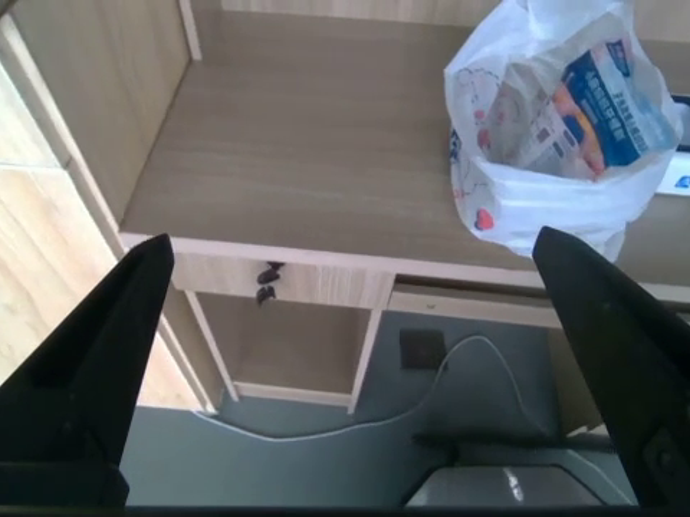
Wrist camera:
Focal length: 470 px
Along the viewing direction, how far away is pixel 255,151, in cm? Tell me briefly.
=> The depth of pixel 255,151 is 58.3 cm.
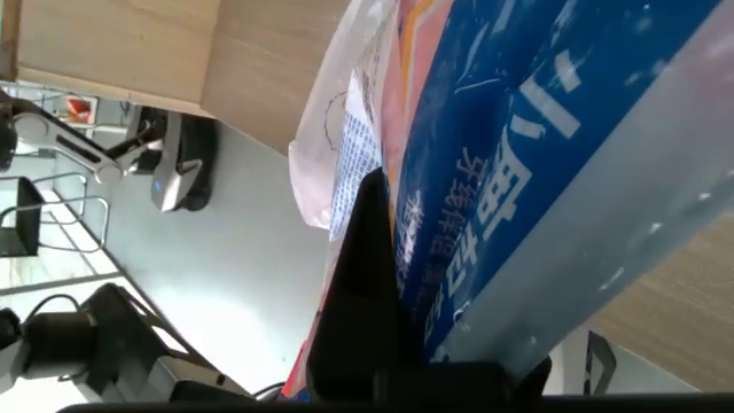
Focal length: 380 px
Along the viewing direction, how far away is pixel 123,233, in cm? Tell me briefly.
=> The depth of pixel 123,233 is 257.5 cm.
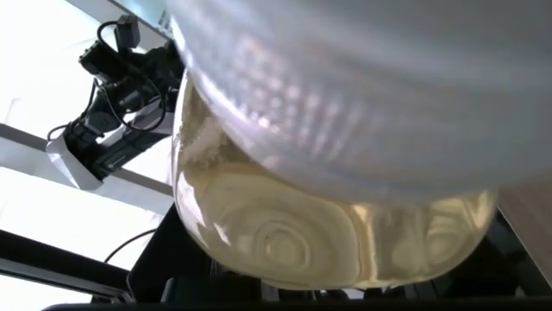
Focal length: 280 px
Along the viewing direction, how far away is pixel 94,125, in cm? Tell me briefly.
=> The depth of pixel 94,125 is 55.6 cm.
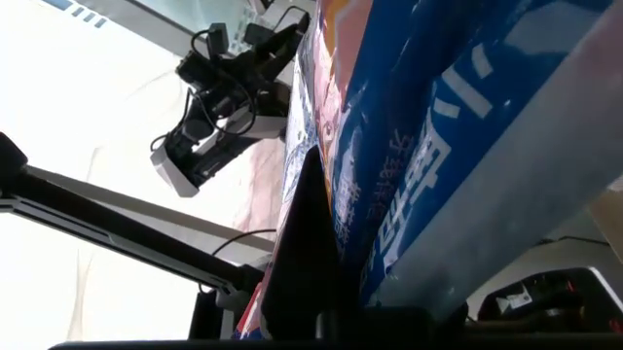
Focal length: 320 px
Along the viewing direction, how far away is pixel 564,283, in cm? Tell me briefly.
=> The depth of pixel 564,283 is 87.8 cm.
